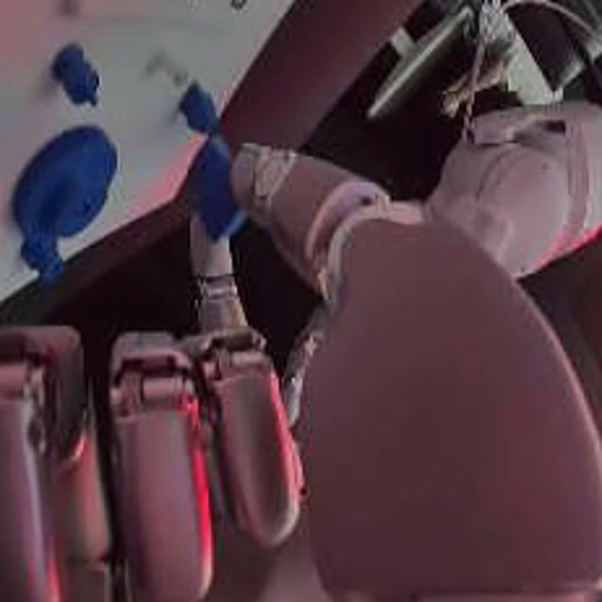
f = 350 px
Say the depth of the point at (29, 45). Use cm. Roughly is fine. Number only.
9
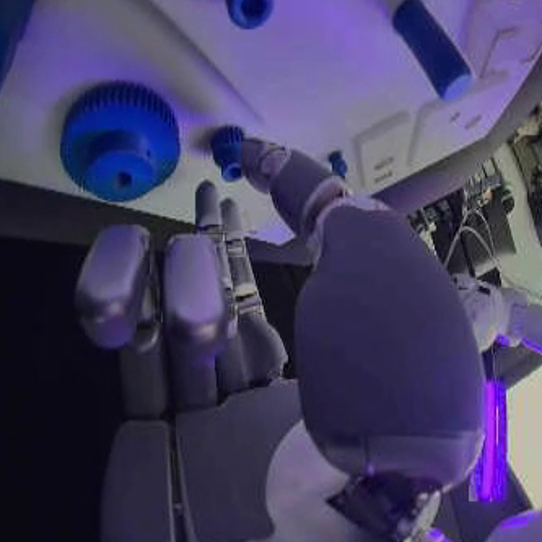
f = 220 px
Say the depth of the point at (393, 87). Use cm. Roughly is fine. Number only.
11
